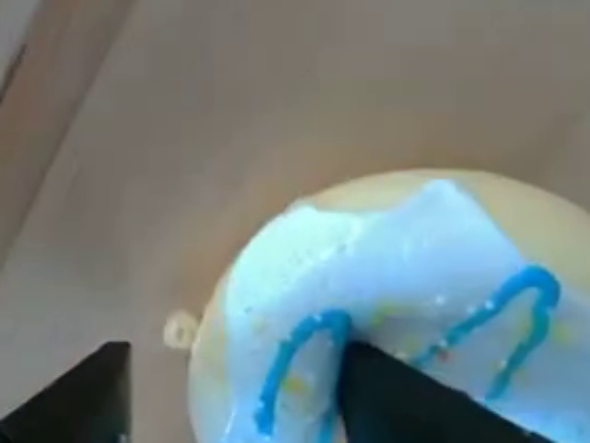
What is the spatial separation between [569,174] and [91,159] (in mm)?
88

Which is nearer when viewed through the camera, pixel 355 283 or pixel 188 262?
pixel 355 283

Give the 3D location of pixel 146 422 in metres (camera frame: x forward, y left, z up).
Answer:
(0.136, 0.031, -0.041)

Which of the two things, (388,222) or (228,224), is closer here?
(388,222)

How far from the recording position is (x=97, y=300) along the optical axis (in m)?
0.121

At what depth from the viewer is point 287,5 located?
109mm

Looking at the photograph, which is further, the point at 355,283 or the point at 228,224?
the point at 228,224

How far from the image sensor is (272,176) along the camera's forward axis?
12.1cm

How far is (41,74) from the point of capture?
0.103 metres

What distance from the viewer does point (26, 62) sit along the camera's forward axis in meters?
0.101

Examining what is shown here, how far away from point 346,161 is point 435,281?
32 millimetres

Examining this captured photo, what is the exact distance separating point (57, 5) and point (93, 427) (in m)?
0.063

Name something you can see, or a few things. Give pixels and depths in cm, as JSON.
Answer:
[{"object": "white donut", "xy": [298, 372], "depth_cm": 10.1}]

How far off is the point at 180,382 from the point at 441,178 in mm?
65

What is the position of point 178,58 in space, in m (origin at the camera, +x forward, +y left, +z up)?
(0.108, 0.019, 0.026)

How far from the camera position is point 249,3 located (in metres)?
0.108

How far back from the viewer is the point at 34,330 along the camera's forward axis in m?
0.120

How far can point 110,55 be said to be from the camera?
0.105 meters
